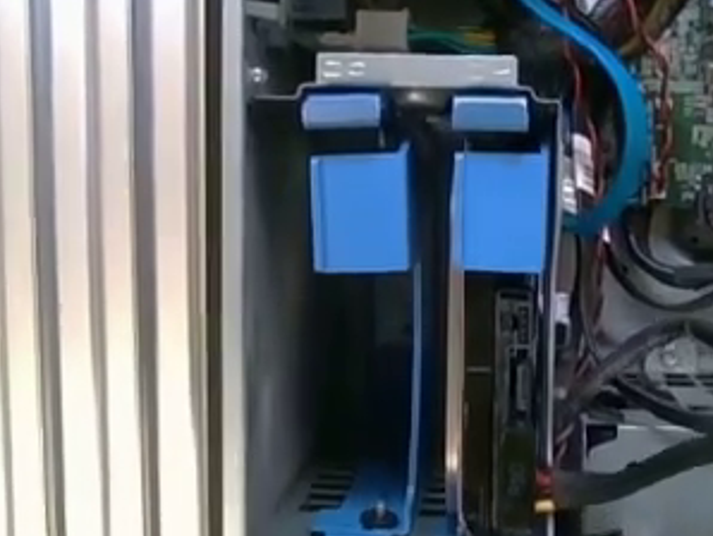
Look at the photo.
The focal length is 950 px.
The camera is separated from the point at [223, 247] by 20 centimetres.
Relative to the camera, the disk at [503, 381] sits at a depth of 21 centimetres.
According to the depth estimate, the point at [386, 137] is 21 centimetres from the camera.
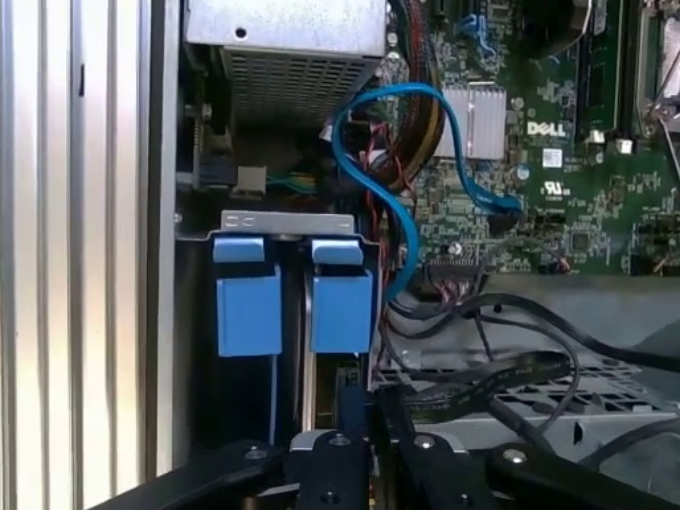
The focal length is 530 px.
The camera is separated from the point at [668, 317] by 37 centimetres.
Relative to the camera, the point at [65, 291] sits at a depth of 31 centimetres.
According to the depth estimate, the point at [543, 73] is 33 centimetres from the camera.
